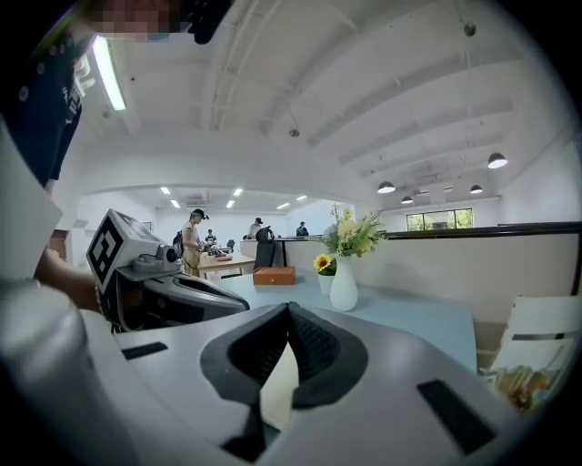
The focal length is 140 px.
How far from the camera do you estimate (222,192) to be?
15.852 feet

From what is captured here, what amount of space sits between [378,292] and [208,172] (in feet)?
10.066

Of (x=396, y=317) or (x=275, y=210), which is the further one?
(x=275, y=210)

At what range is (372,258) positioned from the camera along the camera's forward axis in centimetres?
61.3

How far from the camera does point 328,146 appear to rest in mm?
3486

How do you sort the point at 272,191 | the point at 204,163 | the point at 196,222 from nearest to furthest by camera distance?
the point at 196,222
the point at 204,163
the point at 272,191

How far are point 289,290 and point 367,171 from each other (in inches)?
205.05

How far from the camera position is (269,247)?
127.1 centimetres

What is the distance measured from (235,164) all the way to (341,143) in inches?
116.50

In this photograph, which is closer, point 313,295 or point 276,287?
point 313,295

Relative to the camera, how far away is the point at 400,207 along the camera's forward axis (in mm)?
4136

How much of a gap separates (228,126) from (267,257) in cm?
302.1

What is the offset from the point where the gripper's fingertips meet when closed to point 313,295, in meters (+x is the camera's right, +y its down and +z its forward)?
(0.117, 0.218, 0.497)

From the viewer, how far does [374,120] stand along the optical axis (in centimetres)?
238.1

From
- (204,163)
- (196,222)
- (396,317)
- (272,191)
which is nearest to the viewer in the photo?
(396,317)

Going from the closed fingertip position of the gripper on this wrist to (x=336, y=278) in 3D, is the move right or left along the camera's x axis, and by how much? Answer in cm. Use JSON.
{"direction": "right", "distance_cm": 17.7}

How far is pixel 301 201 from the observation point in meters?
5.793

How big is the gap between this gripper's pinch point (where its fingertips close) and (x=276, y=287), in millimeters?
671

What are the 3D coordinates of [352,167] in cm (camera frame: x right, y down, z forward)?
(217.8, -242.1, 422.1)

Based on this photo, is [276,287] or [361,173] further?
[361,173]

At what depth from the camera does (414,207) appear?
3805 mm

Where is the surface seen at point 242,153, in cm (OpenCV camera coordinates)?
(-102.8, -182.0, 264.0)

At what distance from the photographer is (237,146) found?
2.574 metres

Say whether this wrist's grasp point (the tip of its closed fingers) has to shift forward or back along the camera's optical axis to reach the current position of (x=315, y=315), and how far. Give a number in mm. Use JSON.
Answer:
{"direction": "back", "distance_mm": 23}

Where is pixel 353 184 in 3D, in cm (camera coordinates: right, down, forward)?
(236.2, -194.7, 464.2)

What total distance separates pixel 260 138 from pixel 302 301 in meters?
3.527

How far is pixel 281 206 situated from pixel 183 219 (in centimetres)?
412.2
